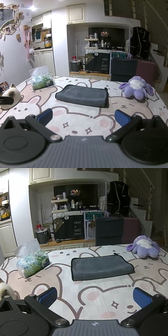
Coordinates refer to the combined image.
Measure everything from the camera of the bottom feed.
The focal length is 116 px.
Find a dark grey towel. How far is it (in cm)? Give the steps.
Pixel: (101, 267)
Edge pixels: (70, 269), (132, 264)
Apparent span = √((132 − 70)² + (269 − 264)²) = 62 px
True span ≈ 30.8 cm
Distance from the camera = focal length × true span ÷ apparent span = 116 × 30.8 ÷ 62 = 57.6 cm
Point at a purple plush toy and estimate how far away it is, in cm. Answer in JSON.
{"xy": [144, 249], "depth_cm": 67.1}
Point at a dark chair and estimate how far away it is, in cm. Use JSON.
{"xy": [109, 231], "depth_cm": 145.1}
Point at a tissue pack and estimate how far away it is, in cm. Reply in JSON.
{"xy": [33, 263], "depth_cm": 52.3}
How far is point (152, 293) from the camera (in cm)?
43.3
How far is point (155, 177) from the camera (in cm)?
211.9
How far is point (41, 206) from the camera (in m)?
2.161
